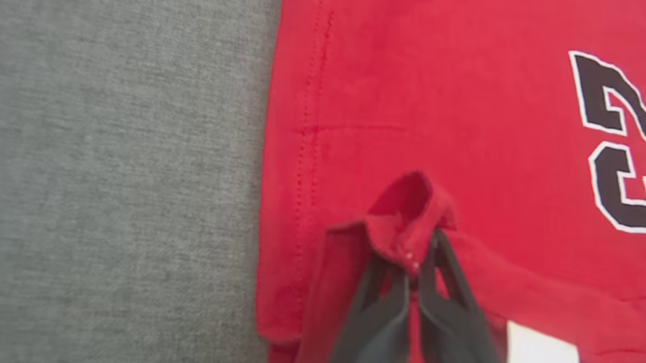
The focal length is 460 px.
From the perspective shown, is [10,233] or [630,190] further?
[630,190]

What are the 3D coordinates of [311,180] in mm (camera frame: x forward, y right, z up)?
(145, -3, 0)

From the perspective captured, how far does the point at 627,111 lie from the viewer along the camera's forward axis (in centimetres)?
20.1

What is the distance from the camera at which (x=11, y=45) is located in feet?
0.457

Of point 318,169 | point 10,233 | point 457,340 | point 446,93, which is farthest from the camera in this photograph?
point 446,93

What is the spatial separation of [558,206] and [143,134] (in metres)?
0.147

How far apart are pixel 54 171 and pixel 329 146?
7.2cm

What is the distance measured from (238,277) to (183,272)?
14mm

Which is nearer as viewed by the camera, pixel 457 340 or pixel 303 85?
pixel 457 340

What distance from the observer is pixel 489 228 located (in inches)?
6.25

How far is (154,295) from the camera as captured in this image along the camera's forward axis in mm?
130

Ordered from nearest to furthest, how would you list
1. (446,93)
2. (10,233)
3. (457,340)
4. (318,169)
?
(457,340) < (10,233) < (318,169) < (446,93)

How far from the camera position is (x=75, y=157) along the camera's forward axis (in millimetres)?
135

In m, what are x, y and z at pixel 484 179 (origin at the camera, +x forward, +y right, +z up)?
(0.165, 0.059, 0.001)

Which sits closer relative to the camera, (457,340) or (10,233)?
(457,340)

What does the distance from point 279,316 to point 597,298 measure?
0.119m

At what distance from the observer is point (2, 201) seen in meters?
0.128

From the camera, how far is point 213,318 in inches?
5.18

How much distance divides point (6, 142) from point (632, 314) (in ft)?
0.696

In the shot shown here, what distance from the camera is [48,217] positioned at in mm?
129

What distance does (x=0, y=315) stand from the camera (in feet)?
0.397

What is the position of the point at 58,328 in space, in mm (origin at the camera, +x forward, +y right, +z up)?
(123, -62, -35)
